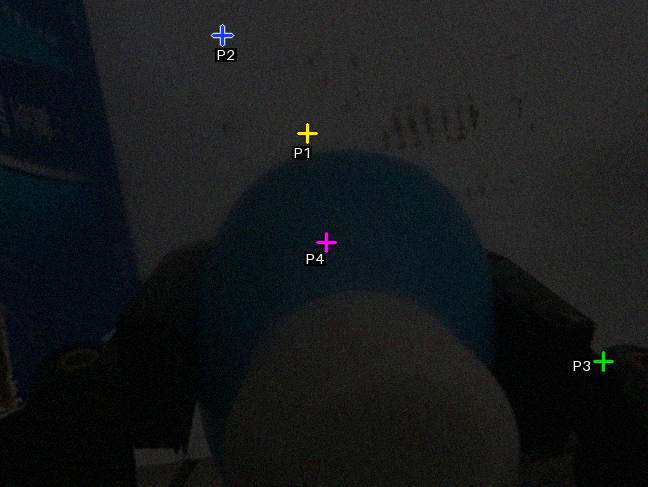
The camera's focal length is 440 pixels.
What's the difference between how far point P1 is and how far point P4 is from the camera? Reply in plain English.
My estimate is 0.245 metres.
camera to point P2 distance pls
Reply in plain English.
I'd say 0.305 metres.
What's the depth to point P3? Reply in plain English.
Approximately 0.072 metres.
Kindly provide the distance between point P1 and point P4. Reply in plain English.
About 0.258 metres apart.
